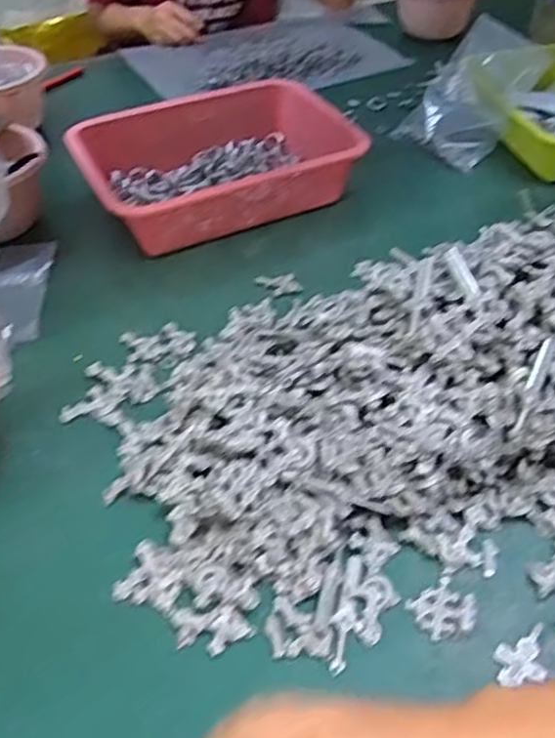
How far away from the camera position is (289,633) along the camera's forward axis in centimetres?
45.8

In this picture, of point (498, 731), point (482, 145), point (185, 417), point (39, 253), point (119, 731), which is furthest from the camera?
point (482, 145)

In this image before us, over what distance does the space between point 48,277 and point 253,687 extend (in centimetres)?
47.3

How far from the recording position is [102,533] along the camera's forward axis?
52.6cm

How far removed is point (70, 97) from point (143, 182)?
14.46 inches

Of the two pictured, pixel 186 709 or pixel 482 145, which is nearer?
pixel 186 709

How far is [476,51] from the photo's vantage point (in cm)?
92.1

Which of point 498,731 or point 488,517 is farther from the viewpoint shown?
point 488,517

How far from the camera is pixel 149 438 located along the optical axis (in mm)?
573

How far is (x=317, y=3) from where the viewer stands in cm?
137.2

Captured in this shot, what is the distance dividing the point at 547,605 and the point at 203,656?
0.223 metres

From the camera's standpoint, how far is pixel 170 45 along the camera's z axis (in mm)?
1232

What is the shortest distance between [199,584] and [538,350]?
0.277 meters

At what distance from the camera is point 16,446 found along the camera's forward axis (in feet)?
1.936

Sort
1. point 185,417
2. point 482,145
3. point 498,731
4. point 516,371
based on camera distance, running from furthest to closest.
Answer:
point 482,145, point 185,417, point 516,371, point 498,731

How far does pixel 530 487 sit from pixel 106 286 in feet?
1.541

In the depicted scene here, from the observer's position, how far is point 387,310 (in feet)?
1.807

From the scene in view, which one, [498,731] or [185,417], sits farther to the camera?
[185,417]

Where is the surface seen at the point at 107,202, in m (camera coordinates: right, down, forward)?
(-0.176, -0.174, 0.741)

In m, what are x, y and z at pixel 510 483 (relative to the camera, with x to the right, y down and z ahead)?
(0.169, 0.083, 0.511)

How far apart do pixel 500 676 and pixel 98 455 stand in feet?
1.093

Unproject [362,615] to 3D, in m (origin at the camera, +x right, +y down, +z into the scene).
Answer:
(0.056, 0.159, 0.463)

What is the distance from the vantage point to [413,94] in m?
1.022
